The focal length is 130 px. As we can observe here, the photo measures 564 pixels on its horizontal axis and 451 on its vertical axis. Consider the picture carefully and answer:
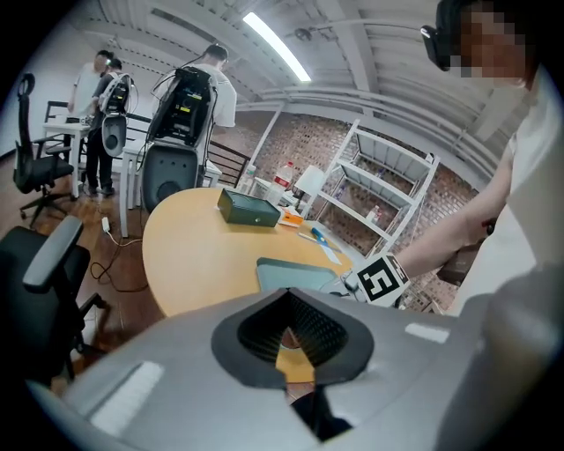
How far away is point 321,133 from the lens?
6.785 ft

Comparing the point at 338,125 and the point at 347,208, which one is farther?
the point at 338,125

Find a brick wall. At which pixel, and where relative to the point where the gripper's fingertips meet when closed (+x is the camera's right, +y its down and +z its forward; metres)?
[269, 145], offset (-0.351, -1.879, 2.661)

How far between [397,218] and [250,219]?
178.7cm

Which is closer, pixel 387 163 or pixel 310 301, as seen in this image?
pixel 310 301

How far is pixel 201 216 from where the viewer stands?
16.21 inches

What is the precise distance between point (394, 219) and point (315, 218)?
1.134 m

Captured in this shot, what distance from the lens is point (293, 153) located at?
2.385m

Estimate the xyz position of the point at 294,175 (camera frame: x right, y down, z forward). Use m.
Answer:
(0.196, -0.913, 2.357)

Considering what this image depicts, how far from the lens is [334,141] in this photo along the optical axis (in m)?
1.932

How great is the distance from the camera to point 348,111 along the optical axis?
68.88 inches

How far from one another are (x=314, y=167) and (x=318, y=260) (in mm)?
554

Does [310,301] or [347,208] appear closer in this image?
[310,301]

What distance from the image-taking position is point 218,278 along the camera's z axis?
257 millimetres

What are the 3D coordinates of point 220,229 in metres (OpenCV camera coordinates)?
(-0.208, 0.015, 0.410)

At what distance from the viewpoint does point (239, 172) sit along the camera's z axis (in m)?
3.043

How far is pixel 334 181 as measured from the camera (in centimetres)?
189.4

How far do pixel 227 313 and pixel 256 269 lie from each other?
11.36 inches
